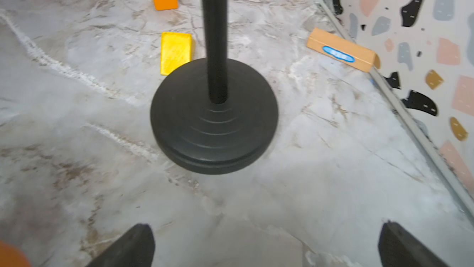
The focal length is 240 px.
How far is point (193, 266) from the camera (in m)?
0.15
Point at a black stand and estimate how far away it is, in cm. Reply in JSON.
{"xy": [212, 118], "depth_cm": 19.7}
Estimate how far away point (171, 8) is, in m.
0.33
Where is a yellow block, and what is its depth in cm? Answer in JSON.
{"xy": [177, 42], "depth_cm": 24.7}
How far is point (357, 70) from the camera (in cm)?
30.4
